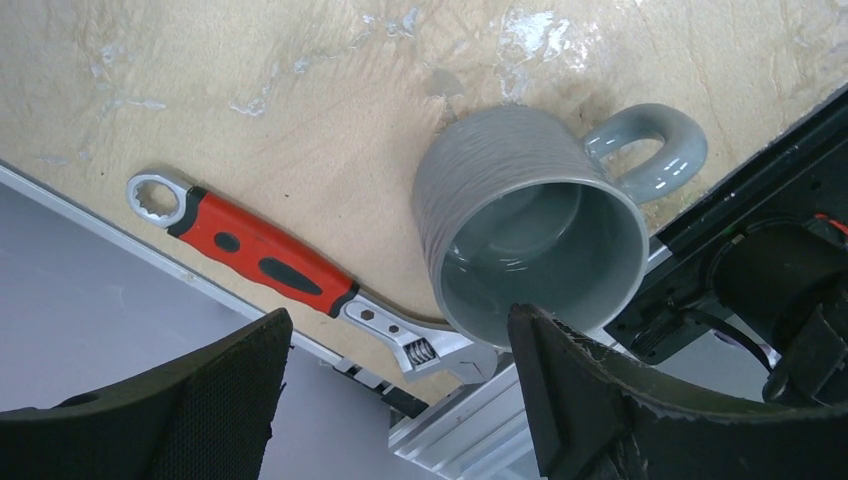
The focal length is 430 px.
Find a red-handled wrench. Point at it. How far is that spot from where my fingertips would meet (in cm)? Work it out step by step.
Where the fingertips would meet: at (407, 316), depth ≈ 14.8 cm
Red-handled wrench: at (231, 235), depth ≈ 23.7 cm
Forward = object depth - fingertip depth = 23.7 - 14.8 = 8.9 cm
Right of the fingertips ≈ -10.2 cm
Down from the fingertips ≈ -3.0 cm
Straight-line distance = √(forward² + right² + down²) = √(8.9² + (-10.2)² + (-3.0)²) = 13.9 cm
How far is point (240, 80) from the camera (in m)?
0.211
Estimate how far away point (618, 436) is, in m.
0.071
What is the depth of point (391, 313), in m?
0.279
